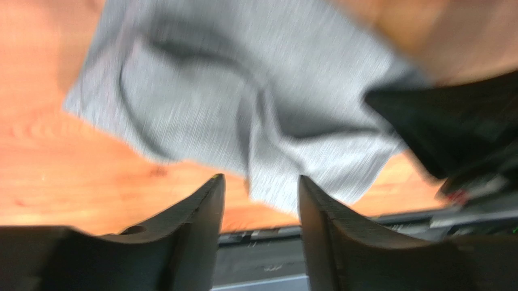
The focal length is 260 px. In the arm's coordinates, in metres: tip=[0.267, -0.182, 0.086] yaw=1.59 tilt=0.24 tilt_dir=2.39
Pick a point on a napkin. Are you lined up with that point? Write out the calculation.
Napkin: at (243, 103)
Where the gripper would land: (248, 119)
Offset right in the image ~ -0.003 m
Offset up in the image ~ 0.012 m
Image right, in the arm's axes = (cos(yaw), sin(yaw)) = (cos(1.59), sin(1.59)) = (-0.019, 1.000)
Image up, in the arm's axes = (-sin(yaw), cos(yaw)) = (-1.000, -0.019)
Move = offset right * image right + offset up * image up = -0.003 * (-0.019, 1.000) + 0.012 * (-1.000, -0.019) = (-0.012, -0.003) m
Goal = tip + move = (0.267, -0.182) + (-0.012, -0.003) = (0.255, -0.185) m
Length of the move = sqrt((-0.012)**2 + (-0.003)**2) = 0.012 m
Lined up (within 0.02 m)? 0.012 < 0.02, so yes
